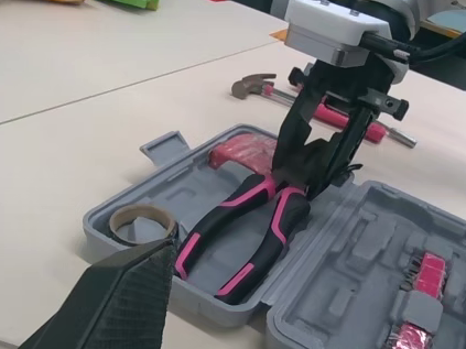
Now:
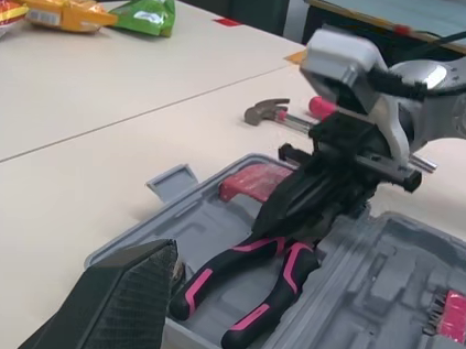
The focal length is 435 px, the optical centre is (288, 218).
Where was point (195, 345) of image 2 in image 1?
[188, 295]
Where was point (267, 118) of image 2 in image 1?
[253, 92]
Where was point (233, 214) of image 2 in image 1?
[222, 180]
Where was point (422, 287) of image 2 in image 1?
[400, 250]
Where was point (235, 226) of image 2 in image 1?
[224, 191]
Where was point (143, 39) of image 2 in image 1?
[129, 11]
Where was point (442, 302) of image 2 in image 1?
[418, 262]
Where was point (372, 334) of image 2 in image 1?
[354, 290]
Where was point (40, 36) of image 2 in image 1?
[24, 5]
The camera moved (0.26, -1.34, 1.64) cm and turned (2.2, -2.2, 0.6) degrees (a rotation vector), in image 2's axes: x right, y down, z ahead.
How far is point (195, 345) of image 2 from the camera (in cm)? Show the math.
Same point in image 1: (188, 295)
Lens distortion: small
Without the rotation = (188, 295) rotated by (-2.2, 2.2, -0.6) degrees = (206, 313)
Shift in y = 313 - 345 = -32 px
Pixels from centre = 313 - 218 = 95 px
Depth = (focal length * move down - pixels from centre * move ahead) / shift = (435 * (-1.34) - 95 * 1.64) / (-32) = (-582.9 - 155.8) / (-32) = -738.7 / (-32) = 23.1 cm
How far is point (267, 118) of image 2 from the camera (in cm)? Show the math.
Same point in image 1: (253, 92)
Lens distortion: small
Without the rotation = (253, 92) rotated by (-2.2, 2.2, -0.6) degrees = (269, 110)
Shift in y = 110 - 118 = -8 px, too small to triangulate
Depth: about 50.8 cm
